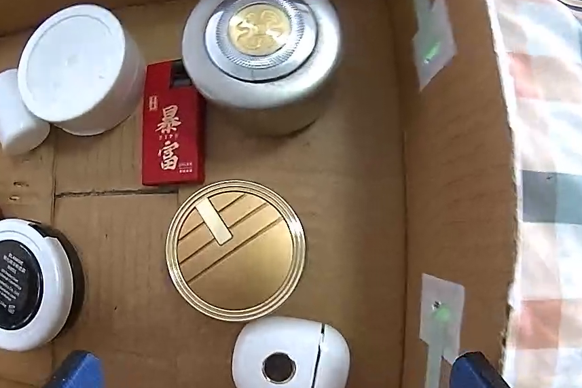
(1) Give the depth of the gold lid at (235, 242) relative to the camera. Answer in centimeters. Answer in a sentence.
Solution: The estimated depth of the gold lid at (235, 242) from the camera is 18.0 centimeters.
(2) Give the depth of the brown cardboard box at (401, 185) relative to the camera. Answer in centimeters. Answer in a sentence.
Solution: The estimated depth of the brown cardboard box at (401, 185) from the camera is 20.4 centimeters.
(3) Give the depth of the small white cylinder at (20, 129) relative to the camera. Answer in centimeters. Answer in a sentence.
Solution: The estimated depth of the small white cylinder at (20, 129) from the camera is 19.3 centimeters.
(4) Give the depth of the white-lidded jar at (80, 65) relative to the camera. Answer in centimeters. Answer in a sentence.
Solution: The estimated depth of the white-lidded jar at (80, 65) from the camera is 18.2 centimeters.
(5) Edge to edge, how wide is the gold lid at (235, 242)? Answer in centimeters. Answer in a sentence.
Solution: The span of the gold lid at (235, 242) from edge to edge is 6.2 centimeters.
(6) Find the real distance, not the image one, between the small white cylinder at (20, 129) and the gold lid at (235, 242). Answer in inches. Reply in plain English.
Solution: Straight-line distance, the small white cylinder at (20, 129) to the gold lid at (235, 242): 5.4 inches.
